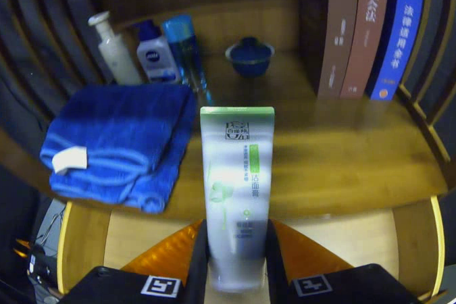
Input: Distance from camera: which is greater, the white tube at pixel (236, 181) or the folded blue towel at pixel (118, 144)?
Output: The folded blue towel
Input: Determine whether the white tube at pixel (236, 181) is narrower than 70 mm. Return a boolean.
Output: True
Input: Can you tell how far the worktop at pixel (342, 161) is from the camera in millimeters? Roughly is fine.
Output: 209 mm
